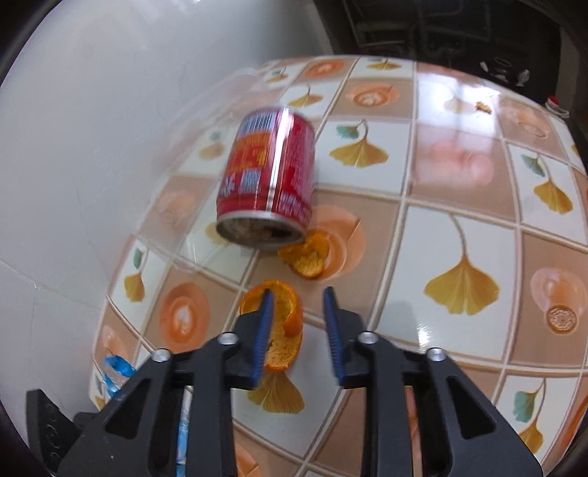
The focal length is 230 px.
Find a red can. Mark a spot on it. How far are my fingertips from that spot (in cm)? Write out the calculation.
Where the fingertips would meet: at (302, 304), depth ≈ 12.9 cm
Red can: at (266, 184), depth ≈ 12.0 cm
Forward = object depth − fingertip depth = 12.0 − 12.9 = -0.9 cm
Right of the fingertips ≈ -1.9 cm
Down from the fingertips ≈ -6.7 cm
Total distance = √(forward² + right² + down²) = √((-0.9)² + (-1.9)² + (-6.7)²) = 7.0 cm
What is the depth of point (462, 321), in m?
0.10
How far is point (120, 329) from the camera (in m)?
0.19
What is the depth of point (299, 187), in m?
0.13
